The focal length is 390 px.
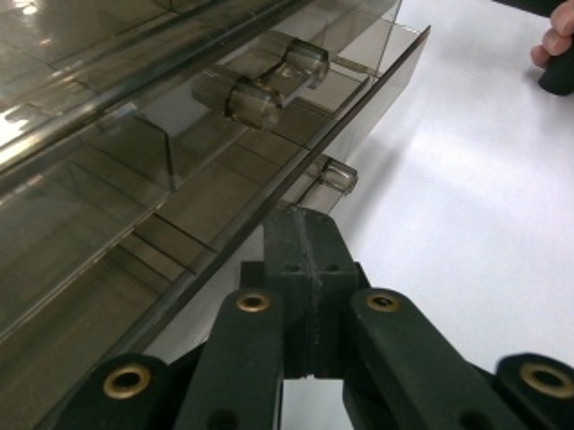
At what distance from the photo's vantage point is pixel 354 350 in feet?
0.242

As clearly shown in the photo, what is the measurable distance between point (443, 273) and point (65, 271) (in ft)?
0.508

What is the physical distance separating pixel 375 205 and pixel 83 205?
153mm

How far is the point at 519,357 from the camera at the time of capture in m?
0.063

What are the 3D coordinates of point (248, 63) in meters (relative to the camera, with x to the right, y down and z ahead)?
(-0.009, -0.035, 0.090)

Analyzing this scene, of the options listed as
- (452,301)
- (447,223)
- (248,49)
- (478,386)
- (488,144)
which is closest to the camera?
(478,386)

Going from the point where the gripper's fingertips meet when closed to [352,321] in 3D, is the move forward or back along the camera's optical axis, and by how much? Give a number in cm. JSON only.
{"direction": "back", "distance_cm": 4.1}

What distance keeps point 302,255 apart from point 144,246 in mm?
94

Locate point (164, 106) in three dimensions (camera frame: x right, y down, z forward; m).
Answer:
(-0.023, -0.020, 0.071)

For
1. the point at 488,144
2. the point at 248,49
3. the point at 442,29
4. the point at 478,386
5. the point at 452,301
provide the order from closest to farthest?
1. the point at 478,386
2. the point at 248,49
3. the point at 452,301
4. the point at 488,144
5. the point at 442,29

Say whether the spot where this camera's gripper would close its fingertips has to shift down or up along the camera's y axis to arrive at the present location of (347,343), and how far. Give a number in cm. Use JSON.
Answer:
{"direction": "down", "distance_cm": 1.8}

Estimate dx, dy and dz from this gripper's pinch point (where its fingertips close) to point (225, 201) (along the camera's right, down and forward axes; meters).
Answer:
(-0.030, -0.014, 0.064)

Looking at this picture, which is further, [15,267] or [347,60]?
[347,60]

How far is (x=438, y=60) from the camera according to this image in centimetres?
30.3

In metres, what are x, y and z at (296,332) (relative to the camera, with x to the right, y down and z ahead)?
(0.002, 0.024, 0.080)

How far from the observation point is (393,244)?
182 mm

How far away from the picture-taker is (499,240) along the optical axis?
19.5cm

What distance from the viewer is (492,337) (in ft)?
0.526

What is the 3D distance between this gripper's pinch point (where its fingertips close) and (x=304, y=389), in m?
0.057

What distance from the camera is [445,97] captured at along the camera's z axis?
270 millimetres

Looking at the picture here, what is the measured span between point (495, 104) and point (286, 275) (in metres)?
0.257

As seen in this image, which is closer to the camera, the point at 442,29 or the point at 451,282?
the point at 451,282

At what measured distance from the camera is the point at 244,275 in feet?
0.281

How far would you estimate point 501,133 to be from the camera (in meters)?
0.254

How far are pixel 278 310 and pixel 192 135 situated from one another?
43 mm

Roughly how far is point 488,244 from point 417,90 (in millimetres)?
127
